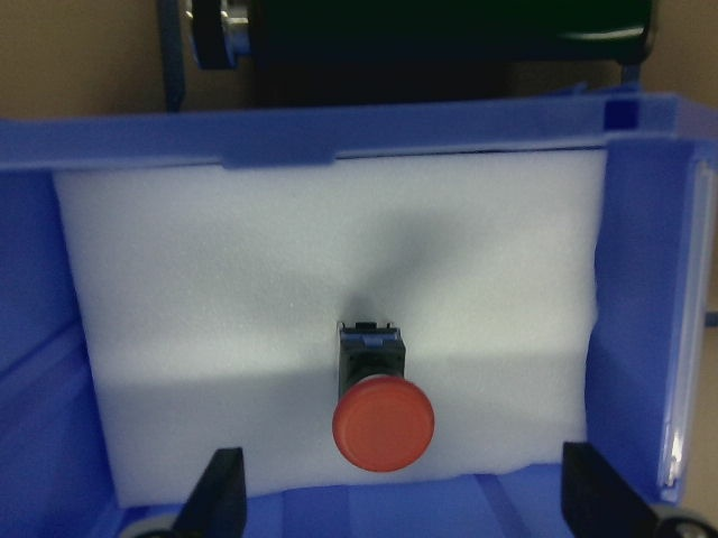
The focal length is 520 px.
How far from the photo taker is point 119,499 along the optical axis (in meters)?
0.27

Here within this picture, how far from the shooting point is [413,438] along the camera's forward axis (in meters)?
0.19

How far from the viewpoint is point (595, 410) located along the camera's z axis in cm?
27.3

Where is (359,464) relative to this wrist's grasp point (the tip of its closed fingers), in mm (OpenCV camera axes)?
(-12, 15, 34)

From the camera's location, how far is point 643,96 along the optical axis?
142 millimetres

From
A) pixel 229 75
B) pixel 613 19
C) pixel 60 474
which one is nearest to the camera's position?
pixel 613 19

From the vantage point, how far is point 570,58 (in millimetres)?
212

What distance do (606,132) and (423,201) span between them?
0.11 meters

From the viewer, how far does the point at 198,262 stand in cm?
24.5

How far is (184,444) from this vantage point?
26.3cm

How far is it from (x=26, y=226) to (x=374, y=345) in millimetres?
151

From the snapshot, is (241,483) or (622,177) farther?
(622,177)

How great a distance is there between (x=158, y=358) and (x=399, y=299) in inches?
4.74

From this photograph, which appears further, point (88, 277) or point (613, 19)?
point (88, 277)

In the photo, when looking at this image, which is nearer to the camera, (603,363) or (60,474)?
(60,474)

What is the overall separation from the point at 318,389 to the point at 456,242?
0.329ft

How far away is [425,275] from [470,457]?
0.340 ft

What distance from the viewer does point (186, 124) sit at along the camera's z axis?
0.13 m

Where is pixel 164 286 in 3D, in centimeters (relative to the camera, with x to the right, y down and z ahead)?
(-9.3, 0.8, 24.6)

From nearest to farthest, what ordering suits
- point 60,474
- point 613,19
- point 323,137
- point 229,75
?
point 323,137 → point 613,19 → point 60,474 → point 229,75

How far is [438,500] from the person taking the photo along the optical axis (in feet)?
0.88

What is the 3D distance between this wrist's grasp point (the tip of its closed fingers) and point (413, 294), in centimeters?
10.6

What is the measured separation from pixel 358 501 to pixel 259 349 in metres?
0.10

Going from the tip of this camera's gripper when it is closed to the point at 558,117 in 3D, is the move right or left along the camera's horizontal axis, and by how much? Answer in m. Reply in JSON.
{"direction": "right", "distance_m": 0.041}

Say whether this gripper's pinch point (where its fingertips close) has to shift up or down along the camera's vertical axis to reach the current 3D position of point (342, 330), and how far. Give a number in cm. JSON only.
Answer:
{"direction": "up", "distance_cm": 2.9}

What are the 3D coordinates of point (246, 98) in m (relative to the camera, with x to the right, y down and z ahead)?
(-0.058, -0.086, 0.261)

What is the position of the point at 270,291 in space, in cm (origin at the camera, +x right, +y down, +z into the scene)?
(-4.3, 1.1, 25.0)
